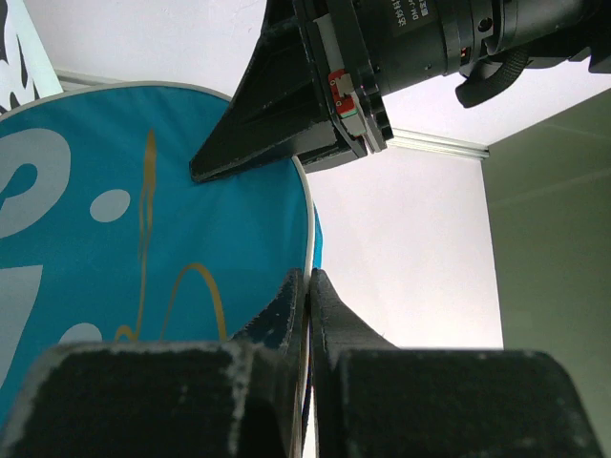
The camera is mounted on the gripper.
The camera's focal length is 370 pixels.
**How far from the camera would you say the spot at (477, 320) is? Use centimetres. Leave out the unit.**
84.6

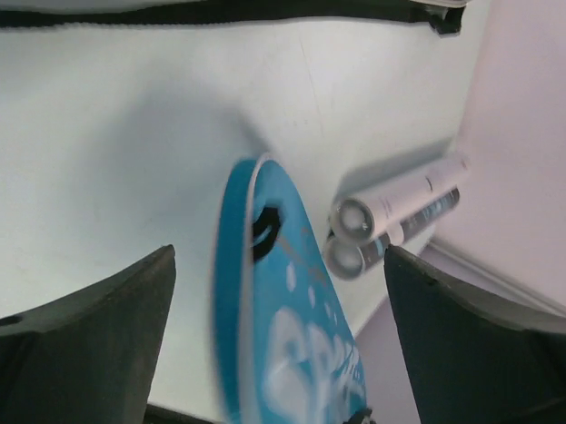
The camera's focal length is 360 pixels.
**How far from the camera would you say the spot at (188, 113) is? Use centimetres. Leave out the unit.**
23.8

